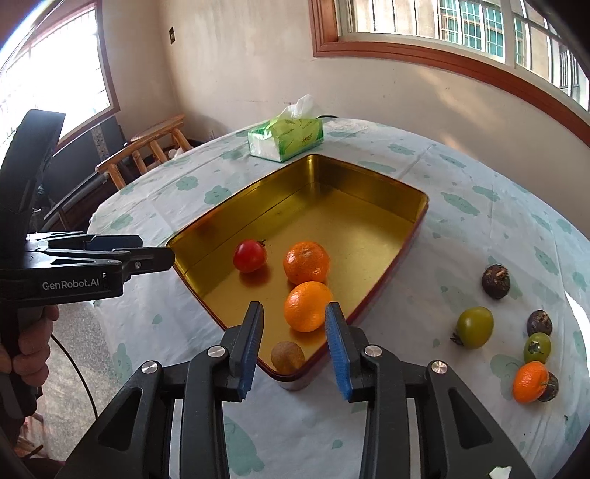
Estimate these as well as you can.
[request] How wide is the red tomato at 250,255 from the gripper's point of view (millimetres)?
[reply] About 34 millimetres
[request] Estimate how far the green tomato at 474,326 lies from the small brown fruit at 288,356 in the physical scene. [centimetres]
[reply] About 15.1 centimetres
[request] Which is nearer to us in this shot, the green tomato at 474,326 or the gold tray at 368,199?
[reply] The green tomato
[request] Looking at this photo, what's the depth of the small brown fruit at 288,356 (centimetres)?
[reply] About 13.1 centimetres
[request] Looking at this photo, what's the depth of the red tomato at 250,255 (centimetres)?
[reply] About 21.2 centimetres
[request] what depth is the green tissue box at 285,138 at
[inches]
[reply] About 14.7 inches
